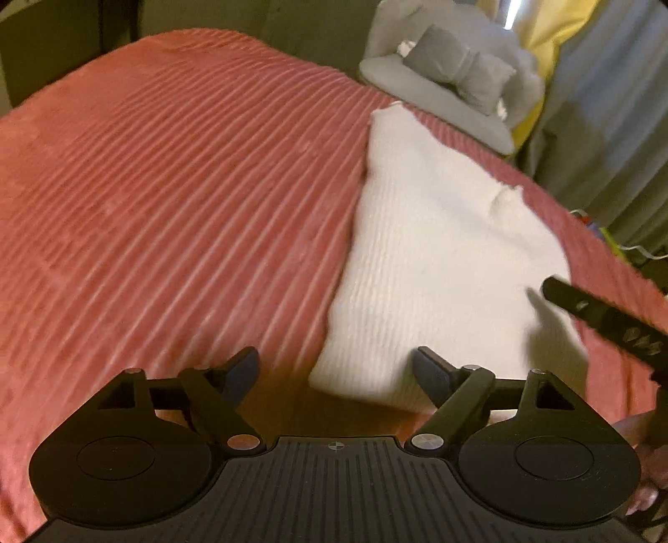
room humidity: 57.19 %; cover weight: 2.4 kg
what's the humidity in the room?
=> the room humidity is 57.19 %.
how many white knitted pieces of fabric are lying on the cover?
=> just one
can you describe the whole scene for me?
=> a white knitted piece of fabric lies on a reddish-pink ribbed cover, with a black two-fingered gripper in the foreground. behind it there's a light grey seat with a cushion, plus yellow and grey curtains. another dark arm-like piece reaches in from the right, with part of a hand near the edge.
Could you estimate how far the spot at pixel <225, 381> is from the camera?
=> The camera is 10 cm from the spot at pixel <225, 381>.
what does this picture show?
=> a black gripper is in front of a bed-like surface with a ribbed cover and a piece of white knitwear on it.
